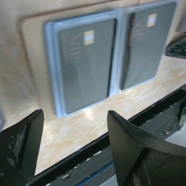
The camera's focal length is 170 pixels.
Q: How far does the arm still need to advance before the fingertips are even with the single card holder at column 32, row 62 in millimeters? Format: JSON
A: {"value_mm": 24}
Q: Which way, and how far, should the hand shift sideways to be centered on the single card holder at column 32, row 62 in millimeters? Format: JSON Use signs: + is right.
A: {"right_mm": -34}
